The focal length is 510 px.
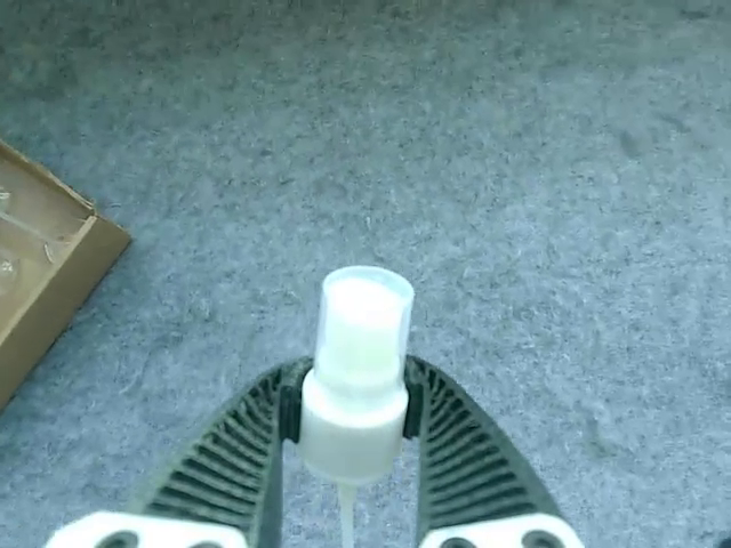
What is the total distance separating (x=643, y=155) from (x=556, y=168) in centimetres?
5.5

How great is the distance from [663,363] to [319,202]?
0.233 metres

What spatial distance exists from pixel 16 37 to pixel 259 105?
0.224 meters

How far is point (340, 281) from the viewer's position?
0.115 m

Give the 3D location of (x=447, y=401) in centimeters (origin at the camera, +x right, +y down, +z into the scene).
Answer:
(1.5, 2.7, 11.1)

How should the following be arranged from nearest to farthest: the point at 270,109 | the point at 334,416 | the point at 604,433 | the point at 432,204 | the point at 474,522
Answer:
the point at 474,522 < the point at 334,416 < the point at 604,433 < the point at 432,204 < the point at 270,109

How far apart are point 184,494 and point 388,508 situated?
236 millimetres

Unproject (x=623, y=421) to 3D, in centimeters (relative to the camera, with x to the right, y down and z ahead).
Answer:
(13.8, 8.3, 29.3)

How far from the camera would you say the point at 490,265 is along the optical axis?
0.324 metres

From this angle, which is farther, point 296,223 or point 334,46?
point 334,46

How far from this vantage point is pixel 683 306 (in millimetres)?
305

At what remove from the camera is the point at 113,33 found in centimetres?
40.3

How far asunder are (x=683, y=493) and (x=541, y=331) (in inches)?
4.42

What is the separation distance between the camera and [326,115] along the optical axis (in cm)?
36.4

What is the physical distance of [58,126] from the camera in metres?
0.386

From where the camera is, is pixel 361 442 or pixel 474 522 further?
pixel 361 442

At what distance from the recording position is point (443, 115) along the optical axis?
35.4 cm

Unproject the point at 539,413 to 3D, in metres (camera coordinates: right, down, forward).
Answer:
(0.093, 0.080, 0.299)

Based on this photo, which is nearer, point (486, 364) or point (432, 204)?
point (486, 364)

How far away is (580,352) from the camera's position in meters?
0.305

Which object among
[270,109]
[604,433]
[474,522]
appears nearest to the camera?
[474,522]

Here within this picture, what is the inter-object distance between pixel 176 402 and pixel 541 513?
0.289m

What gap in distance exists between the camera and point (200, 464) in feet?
0.292
